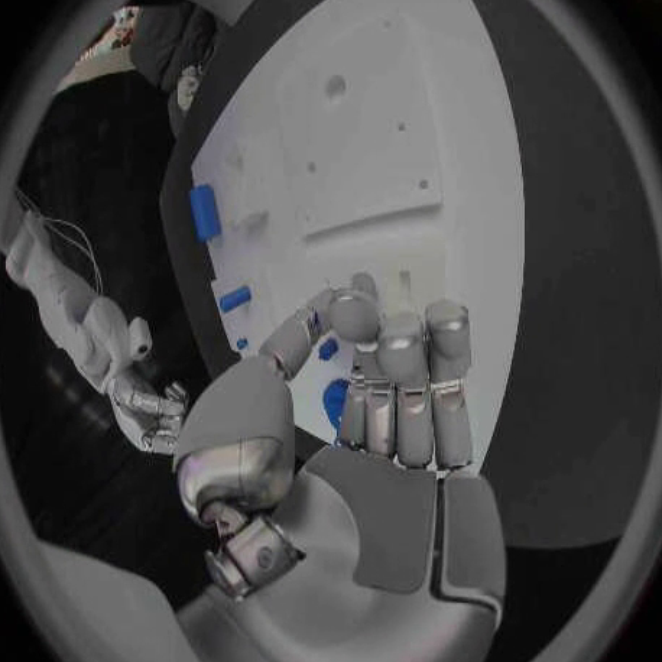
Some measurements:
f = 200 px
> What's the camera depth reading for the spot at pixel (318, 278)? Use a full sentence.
Measured from the camera, the spot at pixel (318, 278) is 17.5 cm away.
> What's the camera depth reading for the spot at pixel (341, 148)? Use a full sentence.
Measured from the camera, the spot at pixel (341, 148) is 11.5 cm away.
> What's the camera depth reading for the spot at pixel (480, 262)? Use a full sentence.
Measured from the camera, the spot at pixel (480, 262) is 9.9 cm away.
